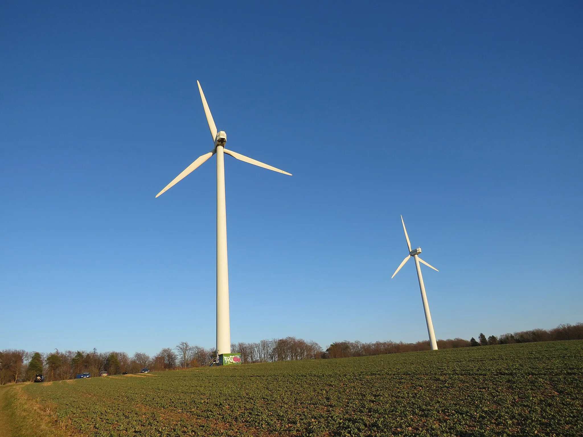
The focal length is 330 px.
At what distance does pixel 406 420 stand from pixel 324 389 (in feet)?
30.2

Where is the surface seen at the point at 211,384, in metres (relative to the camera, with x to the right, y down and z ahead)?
(-7.24, 15.11, 29.61)

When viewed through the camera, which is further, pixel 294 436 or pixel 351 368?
pixel 351 368

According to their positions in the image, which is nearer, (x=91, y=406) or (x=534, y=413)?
(x=534, y=413)

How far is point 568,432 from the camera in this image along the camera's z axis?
403 inches

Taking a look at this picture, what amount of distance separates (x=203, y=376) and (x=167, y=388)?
26.4ft

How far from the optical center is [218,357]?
4781cm

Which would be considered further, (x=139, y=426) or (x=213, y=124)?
(x=213, y=124)

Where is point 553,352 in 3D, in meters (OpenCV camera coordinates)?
(24.22, 12.42, 30.05)

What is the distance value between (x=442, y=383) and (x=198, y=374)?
3174 cm

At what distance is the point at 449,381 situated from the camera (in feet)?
65.2

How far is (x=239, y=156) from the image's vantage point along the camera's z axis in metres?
62.1

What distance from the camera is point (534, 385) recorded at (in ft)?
54.3

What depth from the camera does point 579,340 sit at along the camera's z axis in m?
44.2

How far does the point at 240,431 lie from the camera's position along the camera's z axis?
13852mm

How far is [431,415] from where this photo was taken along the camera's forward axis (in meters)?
13.2

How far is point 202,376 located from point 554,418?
1364 inches

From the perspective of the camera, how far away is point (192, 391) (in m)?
26.5

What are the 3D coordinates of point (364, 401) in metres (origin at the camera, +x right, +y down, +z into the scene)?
(3.79, 9.45, 16.81)

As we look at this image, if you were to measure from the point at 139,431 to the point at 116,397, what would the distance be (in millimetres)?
15397

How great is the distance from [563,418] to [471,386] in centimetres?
692

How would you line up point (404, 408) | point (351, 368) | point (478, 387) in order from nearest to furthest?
point (404, 408) → point (478, 387) → point (351, 368)

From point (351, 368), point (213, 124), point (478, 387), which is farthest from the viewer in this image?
point (213, 124)
